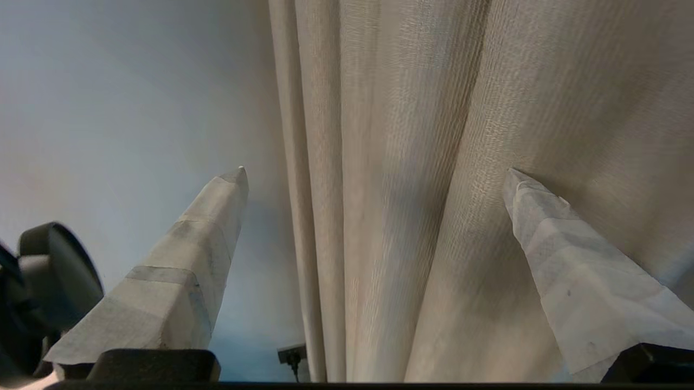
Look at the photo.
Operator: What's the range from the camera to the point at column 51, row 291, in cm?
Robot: 35.4 cm
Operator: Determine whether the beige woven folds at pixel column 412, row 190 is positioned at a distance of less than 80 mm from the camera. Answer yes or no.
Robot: No
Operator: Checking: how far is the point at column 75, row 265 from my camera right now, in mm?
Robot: 385 mm
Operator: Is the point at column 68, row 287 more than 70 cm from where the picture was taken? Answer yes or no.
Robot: No
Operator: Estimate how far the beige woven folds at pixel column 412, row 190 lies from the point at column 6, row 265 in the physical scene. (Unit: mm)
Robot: 397 mm
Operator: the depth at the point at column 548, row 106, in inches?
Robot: 4.9 in
